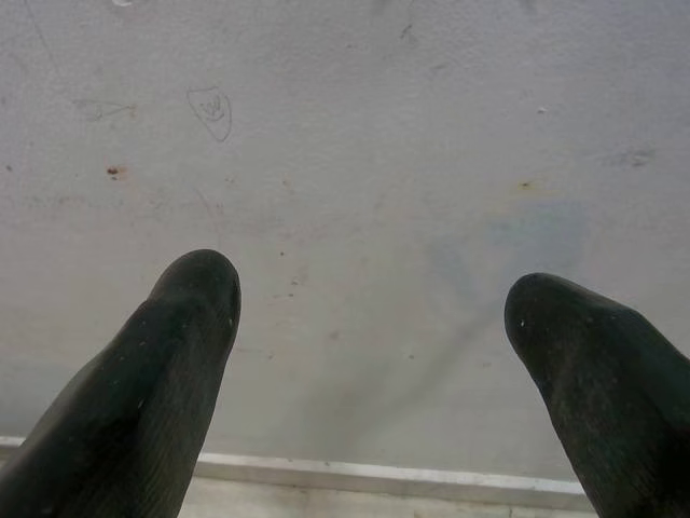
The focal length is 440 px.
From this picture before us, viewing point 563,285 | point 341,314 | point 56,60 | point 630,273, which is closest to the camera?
point 563,285

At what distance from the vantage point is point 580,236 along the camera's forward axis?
38.5 cm

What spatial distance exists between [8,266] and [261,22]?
408 millimetres

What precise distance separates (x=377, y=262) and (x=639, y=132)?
23.7 centimetres

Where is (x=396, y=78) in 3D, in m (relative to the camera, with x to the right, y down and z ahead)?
(0.032, -0.128, 0.307)

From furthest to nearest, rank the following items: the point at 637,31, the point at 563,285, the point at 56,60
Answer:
the point at 56,60 > the point at 637,31 > the point at 563,285

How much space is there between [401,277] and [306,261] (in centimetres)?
9.7

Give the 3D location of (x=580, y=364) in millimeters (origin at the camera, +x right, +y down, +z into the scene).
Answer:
(40, 18, 76)

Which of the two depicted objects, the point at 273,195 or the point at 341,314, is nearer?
the point at 273,195

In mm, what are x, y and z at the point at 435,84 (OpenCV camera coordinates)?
(60, -124, 307)

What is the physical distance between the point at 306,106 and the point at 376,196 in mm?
97

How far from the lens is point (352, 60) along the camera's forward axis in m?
0.30

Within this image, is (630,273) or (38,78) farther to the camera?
(630,273)

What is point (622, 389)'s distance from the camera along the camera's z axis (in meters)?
0.07

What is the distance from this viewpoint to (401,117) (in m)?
0.33

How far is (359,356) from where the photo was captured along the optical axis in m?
0.54

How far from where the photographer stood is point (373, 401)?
0.61 metres

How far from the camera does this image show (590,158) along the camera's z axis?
33.4 centimetres

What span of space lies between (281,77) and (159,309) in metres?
0.28

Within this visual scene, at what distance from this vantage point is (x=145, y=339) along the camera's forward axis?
0.07 meters

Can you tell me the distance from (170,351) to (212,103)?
1.009 feet

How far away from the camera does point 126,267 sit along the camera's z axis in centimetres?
46.3

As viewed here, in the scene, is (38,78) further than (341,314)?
No
